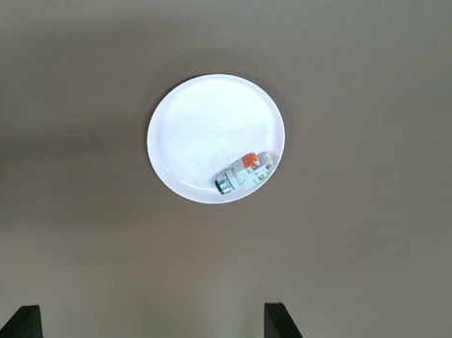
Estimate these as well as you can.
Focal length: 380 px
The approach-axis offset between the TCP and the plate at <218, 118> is 357 mm.
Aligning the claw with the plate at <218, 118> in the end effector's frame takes 68 mm to the right and 94 mm up.
